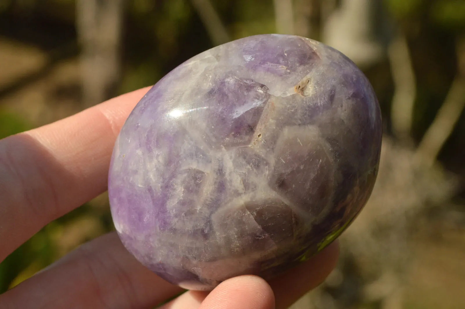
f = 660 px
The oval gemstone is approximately 1.9 inches in width.
